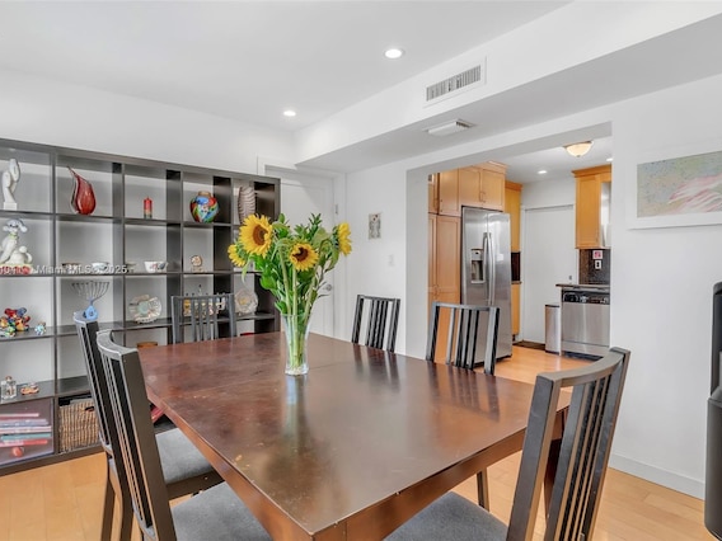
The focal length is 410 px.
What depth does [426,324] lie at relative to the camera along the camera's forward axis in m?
4.14

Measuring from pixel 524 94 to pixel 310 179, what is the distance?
2574 millimetres

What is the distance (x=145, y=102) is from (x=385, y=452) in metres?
3.50

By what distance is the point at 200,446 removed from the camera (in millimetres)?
1066

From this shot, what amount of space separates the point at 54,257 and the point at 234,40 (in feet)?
5.87

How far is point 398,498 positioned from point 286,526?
0.70 feet

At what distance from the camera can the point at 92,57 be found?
105 inches

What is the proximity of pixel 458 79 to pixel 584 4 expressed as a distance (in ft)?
2.52

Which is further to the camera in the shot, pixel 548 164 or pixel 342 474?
pixel 548 164

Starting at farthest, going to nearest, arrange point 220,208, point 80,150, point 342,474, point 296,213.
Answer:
point 296,213 → point 220,208 → point 80,150 → point 342,474

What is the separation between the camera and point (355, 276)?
446 cm

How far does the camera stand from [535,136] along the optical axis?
9.37ft

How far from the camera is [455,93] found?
2585 mm

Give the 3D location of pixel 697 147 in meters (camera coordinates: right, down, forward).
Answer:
(1.79, -0.65, 2.12)

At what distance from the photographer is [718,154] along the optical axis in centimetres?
206

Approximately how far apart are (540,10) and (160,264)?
118 inches

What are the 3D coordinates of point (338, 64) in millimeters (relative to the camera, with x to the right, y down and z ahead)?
(-146, -1377, 2730)

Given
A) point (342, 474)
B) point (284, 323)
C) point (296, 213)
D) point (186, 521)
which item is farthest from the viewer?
point (296, 213)

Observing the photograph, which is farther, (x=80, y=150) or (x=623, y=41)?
(x=80, y=150)

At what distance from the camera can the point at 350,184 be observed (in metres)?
4.56

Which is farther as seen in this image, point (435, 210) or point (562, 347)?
point (562, 347)

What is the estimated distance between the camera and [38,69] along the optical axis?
2.83m

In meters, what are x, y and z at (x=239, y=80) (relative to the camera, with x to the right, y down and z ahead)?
(-0.88, -1.39, 3.01)
